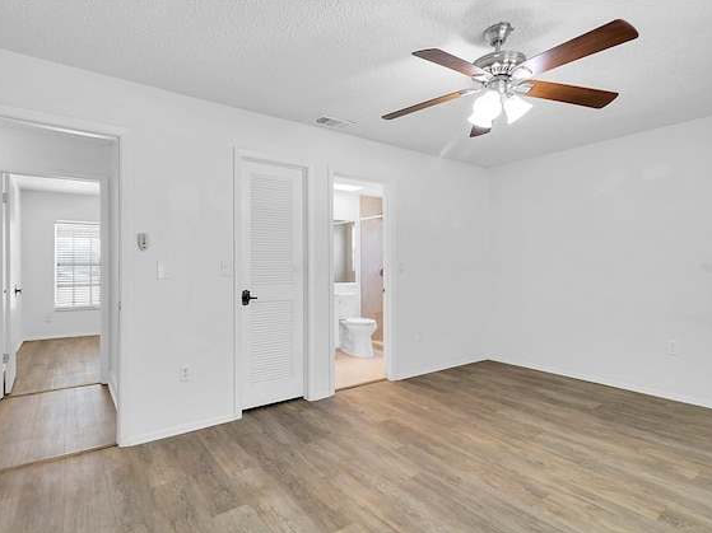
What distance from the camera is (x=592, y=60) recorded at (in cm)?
252

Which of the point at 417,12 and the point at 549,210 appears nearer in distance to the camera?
the point at 417,12

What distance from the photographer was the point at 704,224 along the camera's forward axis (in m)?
3.63

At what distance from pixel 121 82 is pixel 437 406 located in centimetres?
341

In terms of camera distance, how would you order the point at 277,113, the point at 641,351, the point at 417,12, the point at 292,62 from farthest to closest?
1. the point at 641,351
2. the point at 277,113
3. the point at 292,62
4. the point at 417,12

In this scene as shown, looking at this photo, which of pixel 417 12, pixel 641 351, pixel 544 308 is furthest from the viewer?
pixel 544 308

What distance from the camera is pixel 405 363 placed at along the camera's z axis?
4.33 meters

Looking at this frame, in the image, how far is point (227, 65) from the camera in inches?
98.5

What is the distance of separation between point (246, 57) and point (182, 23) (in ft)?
1.39

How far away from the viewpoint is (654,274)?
3907mm

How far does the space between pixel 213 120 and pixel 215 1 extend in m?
1.21

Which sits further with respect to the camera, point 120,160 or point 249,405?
point 249,405

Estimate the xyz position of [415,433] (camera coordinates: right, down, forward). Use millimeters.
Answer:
(426, 1198, 2957)

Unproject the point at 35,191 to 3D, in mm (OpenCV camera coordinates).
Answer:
(-5395, -1263, 6646)

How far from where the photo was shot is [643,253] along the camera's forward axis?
13.0ft

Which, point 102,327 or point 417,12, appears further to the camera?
point 102,327

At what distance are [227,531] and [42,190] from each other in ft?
23.3

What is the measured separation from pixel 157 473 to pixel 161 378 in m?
0.66

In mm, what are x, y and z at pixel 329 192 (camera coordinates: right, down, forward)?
(-246, -668, 3695)

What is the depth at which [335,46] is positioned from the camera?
2308mm

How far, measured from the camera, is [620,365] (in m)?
4.11

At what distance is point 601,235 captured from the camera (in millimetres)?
4228

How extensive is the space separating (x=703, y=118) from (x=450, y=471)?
363cm
